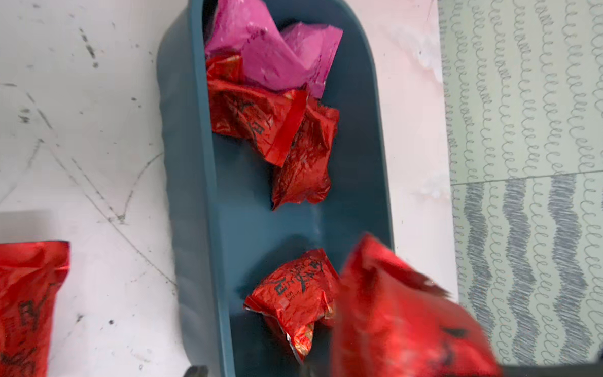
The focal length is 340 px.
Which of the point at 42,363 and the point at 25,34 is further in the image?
the point at 25,34

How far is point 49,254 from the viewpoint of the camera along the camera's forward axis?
0.136m

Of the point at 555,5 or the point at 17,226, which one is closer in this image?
the point at 17,226

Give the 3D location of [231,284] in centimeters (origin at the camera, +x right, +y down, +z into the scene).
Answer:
(-5.0, 6.2, 23.2)

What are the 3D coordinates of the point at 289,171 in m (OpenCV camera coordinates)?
(-0.011, -0.011, 0.249)

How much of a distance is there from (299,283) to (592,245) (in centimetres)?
48.0

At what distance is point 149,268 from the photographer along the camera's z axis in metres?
0.189

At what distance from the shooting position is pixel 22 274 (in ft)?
0.428

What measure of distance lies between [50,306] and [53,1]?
0.143 metres

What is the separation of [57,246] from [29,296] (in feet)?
0.074

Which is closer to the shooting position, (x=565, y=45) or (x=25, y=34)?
(x=25, y=34)

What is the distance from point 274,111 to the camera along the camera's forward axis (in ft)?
0.742

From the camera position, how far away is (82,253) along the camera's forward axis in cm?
16.3

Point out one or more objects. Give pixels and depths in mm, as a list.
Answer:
- red tea bag (406, 352): 97 mm
- pink tea bag (269, 47): 203 mm

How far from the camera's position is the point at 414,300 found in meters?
0.105

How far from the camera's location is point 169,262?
7.84 inches

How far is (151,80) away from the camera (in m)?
0.200

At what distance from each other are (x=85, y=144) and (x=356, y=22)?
19.9 centimetres
